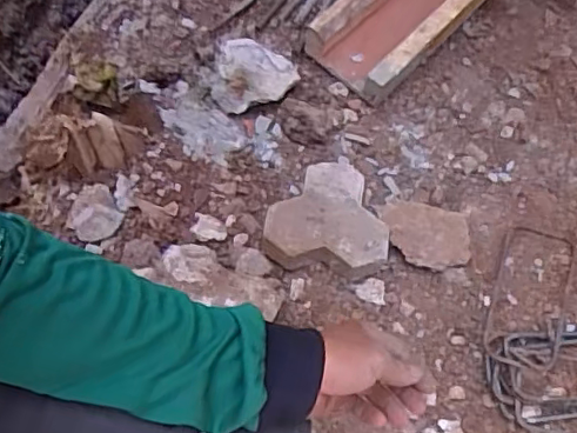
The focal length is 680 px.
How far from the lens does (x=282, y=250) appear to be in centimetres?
106.4

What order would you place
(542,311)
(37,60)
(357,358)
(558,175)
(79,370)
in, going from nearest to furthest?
(79,370), (357,358), (542,311), (558,175), (37,60)

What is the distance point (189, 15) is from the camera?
140.0 cm

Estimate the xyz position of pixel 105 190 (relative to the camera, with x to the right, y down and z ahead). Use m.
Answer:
(-0.307, -0.044, 1.135)

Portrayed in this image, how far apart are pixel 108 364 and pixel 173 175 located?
0.738 m

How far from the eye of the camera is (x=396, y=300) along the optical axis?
1.090 meters

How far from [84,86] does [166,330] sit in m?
0.732

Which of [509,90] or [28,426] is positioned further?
[509,90]

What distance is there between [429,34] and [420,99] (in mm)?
117

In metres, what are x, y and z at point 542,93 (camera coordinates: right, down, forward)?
(0.472, -0.228, 1.255)

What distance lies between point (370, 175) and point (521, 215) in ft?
0.858

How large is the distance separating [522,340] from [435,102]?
471 millimetres

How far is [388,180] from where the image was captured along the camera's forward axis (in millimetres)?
1186

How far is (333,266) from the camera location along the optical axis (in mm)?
1093

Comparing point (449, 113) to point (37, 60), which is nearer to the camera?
point (449, 113)

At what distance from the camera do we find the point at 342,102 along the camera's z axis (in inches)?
49.35

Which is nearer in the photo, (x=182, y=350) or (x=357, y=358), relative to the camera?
(x=182, y=350)

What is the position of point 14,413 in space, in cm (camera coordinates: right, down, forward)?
(-18.8, 13.5, 46.4)

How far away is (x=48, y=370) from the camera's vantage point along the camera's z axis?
1.431 feet

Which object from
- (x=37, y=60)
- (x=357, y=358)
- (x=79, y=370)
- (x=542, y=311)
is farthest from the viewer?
(x=37, y=60)

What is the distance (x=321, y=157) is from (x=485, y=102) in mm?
331

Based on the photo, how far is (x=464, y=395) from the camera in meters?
1.014

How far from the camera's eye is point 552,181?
45.80 inches
